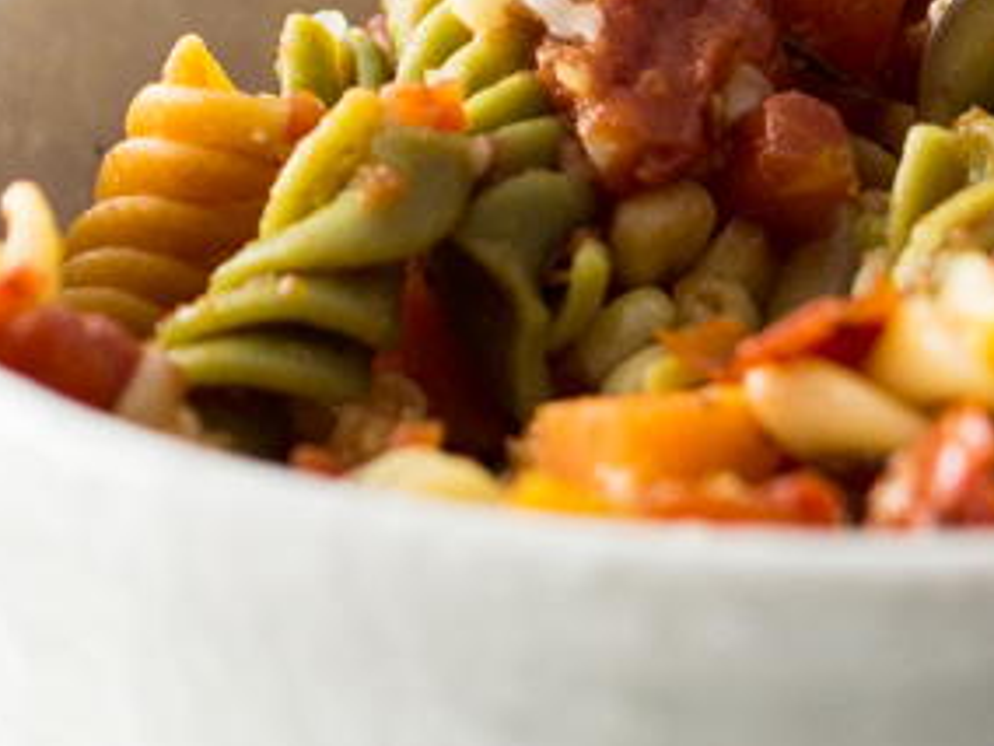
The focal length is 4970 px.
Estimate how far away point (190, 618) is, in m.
0.313
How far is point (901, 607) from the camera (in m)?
0.295
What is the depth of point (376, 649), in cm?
30.6
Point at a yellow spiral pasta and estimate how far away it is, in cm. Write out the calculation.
Position in the image: (173, 194)
Opposite edges: (103, 316), (232, 85)
Size in the image = sqrt((232 - 103)^2 + (316 - 85)^2) = 265 px
True size ≈ 2.0 cm
Depth = focal length * true size / size in the image = 4970 * 2.0 / 265 = 37.5 cm
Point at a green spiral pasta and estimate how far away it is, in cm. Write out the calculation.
Position in the image: (327, 257)
Opposite edges: (222, 387), (428, 127)
Size in the image = sqrt((428 - 222)^2 + (387 - 127)^2) = 332 px
True size ≈ 2.4 cm
Depth = focal length * true size / size in the image = 4970 * 2.4 / 332 = 35.9 cm
